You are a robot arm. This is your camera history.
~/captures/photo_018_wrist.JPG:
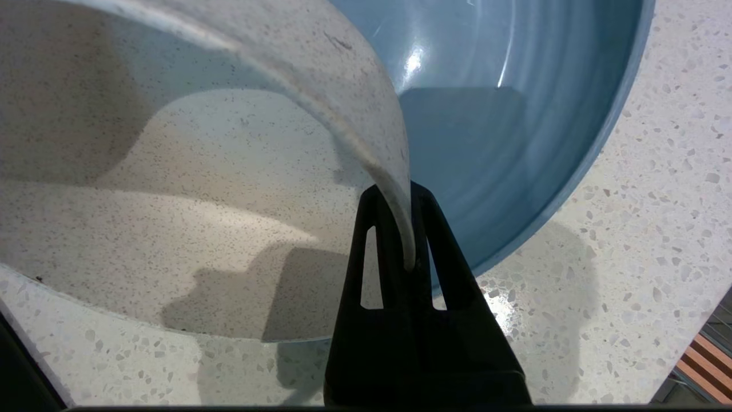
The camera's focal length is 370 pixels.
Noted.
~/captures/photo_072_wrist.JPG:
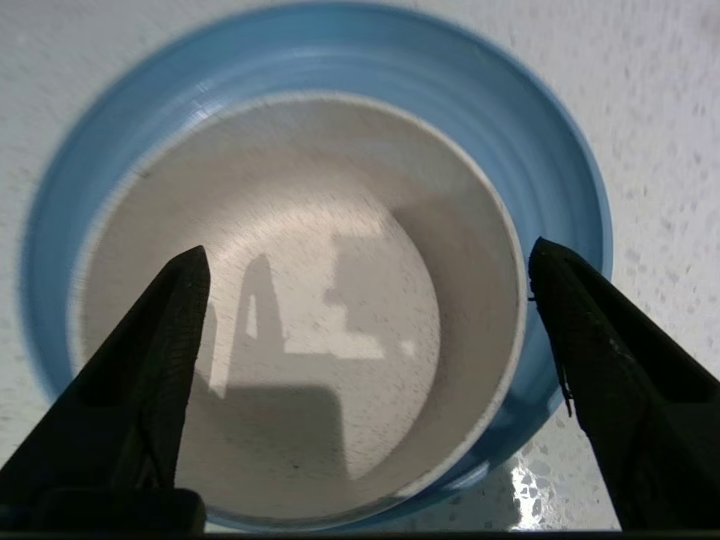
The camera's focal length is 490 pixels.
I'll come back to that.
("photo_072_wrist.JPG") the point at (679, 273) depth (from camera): 7.4 inches
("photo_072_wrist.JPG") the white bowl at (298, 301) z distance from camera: 7.3 inches
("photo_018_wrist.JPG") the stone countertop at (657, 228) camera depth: 6.0 inches
